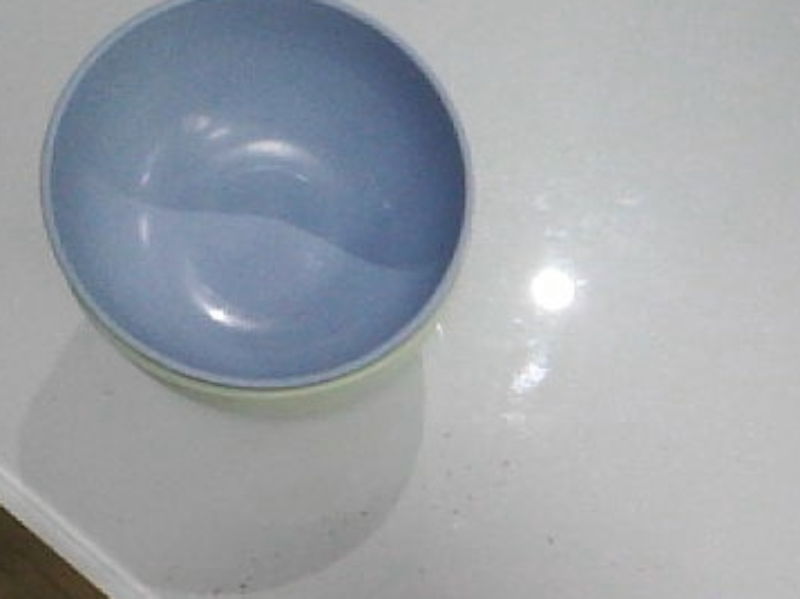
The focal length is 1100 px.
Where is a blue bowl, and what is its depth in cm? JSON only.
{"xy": [253, 157], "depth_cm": 40.2}
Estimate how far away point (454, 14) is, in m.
0.477
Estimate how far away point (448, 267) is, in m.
0.351
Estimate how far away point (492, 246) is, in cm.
43.1
